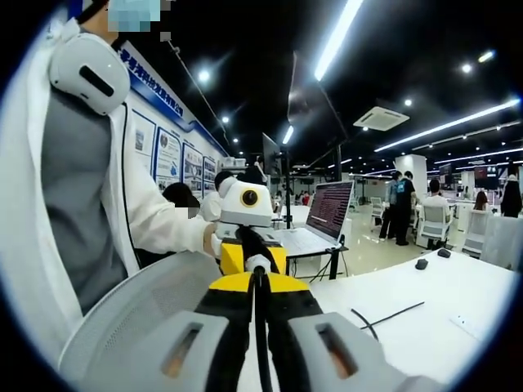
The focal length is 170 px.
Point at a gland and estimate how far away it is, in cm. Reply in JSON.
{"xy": [257, 262], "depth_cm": 13.6}
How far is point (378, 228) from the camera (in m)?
3.658
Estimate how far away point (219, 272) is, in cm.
41.2
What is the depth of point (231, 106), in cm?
286.8
